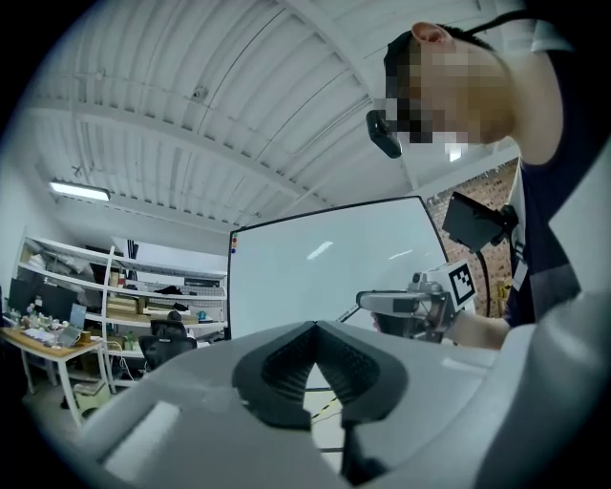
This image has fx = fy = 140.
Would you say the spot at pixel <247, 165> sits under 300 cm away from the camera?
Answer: yes
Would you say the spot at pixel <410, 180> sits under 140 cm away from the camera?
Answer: no
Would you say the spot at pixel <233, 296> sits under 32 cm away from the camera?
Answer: no
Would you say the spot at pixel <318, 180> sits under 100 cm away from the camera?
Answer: no
